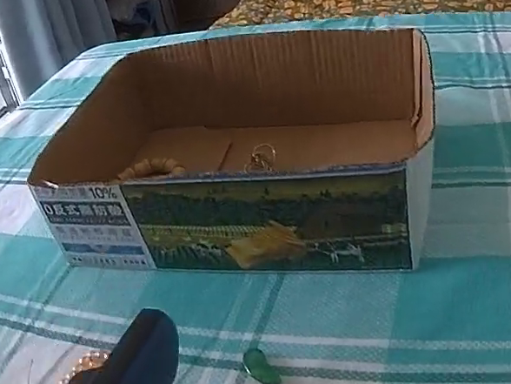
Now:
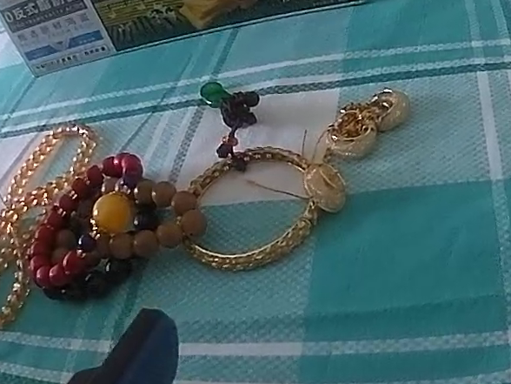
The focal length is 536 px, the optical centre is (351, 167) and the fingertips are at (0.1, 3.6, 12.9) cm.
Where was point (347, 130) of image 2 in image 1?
out of view
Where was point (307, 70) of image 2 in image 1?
[351, 355]
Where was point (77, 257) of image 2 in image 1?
out of view
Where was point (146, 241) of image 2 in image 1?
out of view
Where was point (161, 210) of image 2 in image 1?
out of view
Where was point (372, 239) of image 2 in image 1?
out of view
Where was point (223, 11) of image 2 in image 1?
[270, 259]
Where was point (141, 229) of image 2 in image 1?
out of view
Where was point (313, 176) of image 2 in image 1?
out of view
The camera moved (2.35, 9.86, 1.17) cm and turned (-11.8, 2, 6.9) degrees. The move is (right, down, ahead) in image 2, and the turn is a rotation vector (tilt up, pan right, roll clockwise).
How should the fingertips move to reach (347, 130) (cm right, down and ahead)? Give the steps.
Match in image 1: out of view, so can't triangulate
Depth by eye ≈ 24.9 cm
Right of the camera = (x - centre x) * depth / focal length = (347 - 351) * 24.9 / 536 = -0.2 cm
Down from the camera = (y - centre y) * depth / focal length = (130 - 167) * 24.9 / 536 = -1.7 cm
Offset = (right, down, depth) - fingertips = (-0.2, -1.7, 24.9) - (0.1, 3.6, 12.9) = (-0.3, -5.3, 12.0) cm
Between the fingers? no
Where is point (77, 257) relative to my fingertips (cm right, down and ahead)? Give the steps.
Match in image 1: out of view, so can't triangulate
Depth by eye ≈ 20.4 cm
Right of the camera ≈ -11.6 cm
Down from the camera ≈ 3.8 cm
Offset = (right, down, depth) - fingertips = (-11.6, 3.8, 20.4) - (0.1, 3.6, 12.9) = (-11.7, 0.2, 7.5) cm
Between the fingers? no
